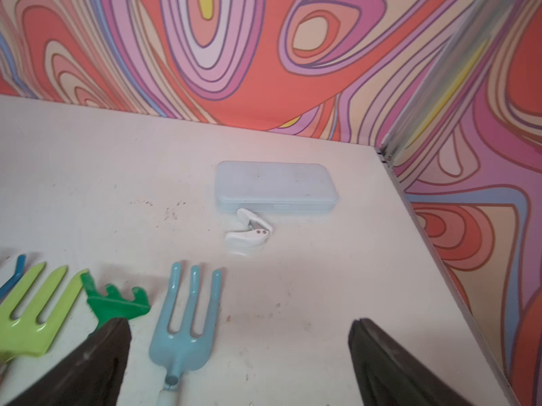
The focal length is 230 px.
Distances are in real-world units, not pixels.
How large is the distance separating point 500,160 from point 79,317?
602mm

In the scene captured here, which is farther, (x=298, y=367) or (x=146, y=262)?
(x=146, y=262)

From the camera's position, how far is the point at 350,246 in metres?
0.376

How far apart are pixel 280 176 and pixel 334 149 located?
20.0 cm

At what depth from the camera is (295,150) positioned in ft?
1.650

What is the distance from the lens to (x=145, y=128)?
17.59 inches

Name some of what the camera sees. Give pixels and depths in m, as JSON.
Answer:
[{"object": "flat white case", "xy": [276, 186], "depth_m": 0.381}, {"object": "white clip", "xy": [247, 234], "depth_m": 0.317}, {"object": "pale blue rake", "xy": [185, 326], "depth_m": 0.242}]

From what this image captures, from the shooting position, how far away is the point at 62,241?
0.881 feet

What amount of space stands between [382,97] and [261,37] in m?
0.286

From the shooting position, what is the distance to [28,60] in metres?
0.415

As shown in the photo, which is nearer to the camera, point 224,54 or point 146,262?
point 146,262

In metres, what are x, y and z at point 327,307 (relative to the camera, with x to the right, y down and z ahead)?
(0.071, 0.126, 0.305)

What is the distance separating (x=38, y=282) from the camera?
23.5 cm

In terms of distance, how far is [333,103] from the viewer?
528 mm

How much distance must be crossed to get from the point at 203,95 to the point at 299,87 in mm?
212

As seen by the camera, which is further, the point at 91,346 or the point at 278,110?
the point at 278,110

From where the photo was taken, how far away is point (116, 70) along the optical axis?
44.5 cm

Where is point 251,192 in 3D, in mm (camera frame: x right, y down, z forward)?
(-33, -15, 361)
